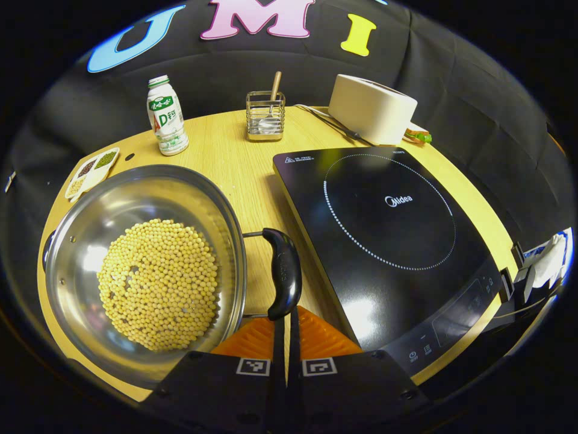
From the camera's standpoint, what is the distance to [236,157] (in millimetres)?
334

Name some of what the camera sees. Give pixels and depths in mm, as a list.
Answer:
- wooden table [224,150]: 345 mm
- pot [140,265]: 174 mm
- induction cooktop [381,241]: 177 mm

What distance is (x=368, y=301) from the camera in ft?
0.46

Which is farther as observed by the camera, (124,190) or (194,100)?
(194,100)

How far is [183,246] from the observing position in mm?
197

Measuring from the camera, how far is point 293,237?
23.3cm

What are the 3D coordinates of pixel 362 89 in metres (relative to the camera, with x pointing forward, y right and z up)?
(0.311, 0.163, 0.318)

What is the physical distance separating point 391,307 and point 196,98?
2.318ft

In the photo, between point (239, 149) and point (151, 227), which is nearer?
point (151, 227)

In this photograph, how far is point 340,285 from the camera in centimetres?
14.9

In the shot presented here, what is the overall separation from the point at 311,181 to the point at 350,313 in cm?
16.5

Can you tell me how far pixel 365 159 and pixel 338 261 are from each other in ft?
0.61

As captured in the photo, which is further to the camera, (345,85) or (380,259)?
(345,85)

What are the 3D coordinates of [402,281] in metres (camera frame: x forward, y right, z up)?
(0.150, 0.108, -0.068)

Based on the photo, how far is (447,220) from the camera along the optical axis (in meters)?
0.20

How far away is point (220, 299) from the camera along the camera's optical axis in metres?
0.17

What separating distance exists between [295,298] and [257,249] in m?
0.12

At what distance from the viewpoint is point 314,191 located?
0.21m
